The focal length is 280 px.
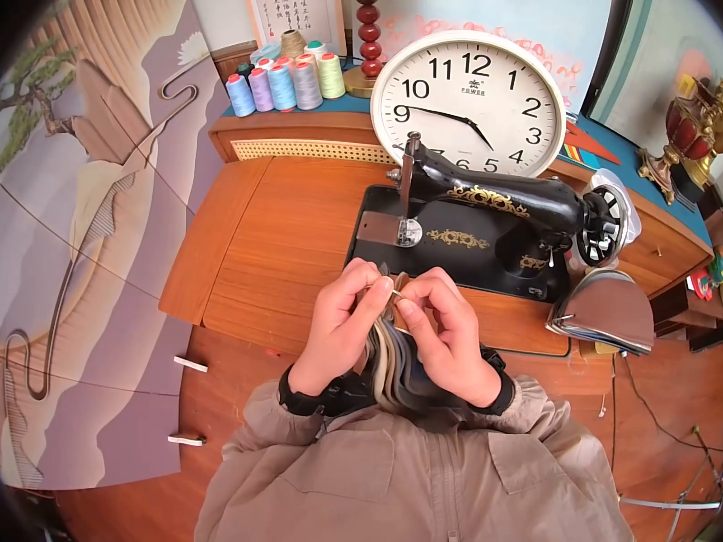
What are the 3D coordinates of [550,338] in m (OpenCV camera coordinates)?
(0.330, 0.116, 0.395)

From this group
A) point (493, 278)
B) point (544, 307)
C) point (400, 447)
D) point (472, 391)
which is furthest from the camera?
point (493, 278)

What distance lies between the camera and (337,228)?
0.507 m

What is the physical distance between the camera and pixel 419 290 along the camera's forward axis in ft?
0.785

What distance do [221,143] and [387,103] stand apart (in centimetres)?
45.8

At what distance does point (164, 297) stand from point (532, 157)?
797 mm

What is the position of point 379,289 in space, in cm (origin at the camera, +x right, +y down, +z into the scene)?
(1.5, 1.5, 23.5)

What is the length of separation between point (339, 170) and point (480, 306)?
39.4cm

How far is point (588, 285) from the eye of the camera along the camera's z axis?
337mm

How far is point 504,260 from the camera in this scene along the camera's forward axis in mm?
466

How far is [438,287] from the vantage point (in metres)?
0.233

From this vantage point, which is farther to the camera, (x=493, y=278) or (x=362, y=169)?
(x=362, y=169)

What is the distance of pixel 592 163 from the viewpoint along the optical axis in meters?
0.424

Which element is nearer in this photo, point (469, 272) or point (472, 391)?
point (472, 391)

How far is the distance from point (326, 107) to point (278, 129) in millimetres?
122

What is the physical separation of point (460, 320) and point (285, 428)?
0.742 ft

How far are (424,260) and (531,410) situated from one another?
0.326m

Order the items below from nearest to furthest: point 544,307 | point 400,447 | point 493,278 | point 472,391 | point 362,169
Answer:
point 400,447 → point 472,391 → point 544,307 → point 493,278 → point 362,169

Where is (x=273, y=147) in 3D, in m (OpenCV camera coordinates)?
(-0.214, -0.297, 0.599)

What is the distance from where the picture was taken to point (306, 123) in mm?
543

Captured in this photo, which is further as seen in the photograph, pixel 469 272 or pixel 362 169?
pixel 362 169

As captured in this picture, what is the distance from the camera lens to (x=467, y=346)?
22.8 centimetres

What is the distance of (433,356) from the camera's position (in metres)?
0.228
